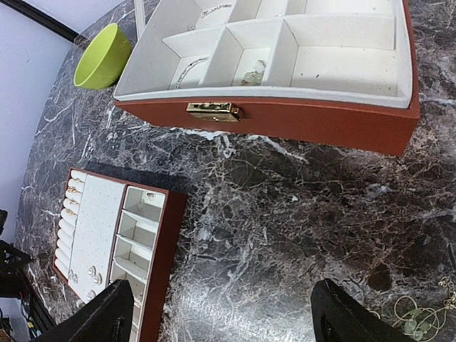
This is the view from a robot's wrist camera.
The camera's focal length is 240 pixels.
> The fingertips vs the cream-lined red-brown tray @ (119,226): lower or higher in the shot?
Lower.
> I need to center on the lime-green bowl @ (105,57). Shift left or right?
left
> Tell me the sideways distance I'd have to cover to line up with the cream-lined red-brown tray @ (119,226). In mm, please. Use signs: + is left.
99
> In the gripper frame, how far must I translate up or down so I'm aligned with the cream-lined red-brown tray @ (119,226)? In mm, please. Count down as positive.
53
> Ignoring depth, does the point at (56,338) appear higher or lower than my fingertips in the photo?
Lower.
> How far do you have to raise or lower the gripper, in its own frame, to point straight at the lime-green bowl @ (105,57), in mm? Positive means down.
-105
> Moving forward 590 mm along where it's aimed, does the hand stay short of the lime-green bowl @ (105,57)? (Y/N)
N.
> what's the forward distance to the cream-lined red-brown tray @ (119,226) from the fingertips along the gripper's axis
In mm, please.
110
